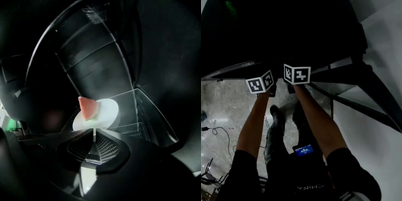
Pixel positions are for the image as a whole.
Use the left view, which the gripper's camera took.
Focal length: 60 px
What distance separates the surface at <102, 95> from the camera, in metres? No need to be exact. 0.31 metres.
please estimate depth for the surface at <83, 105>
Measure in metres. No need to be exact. 0.16 metres.
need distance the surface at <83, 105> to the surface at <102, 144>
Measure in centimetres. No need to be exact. 11 centimetres.
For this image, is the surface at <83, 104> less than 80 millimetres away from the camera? No.
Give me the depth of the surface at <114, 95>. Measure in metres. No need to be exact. 0.30 metres.
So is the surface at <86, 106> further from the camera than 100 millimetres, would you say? Yes.
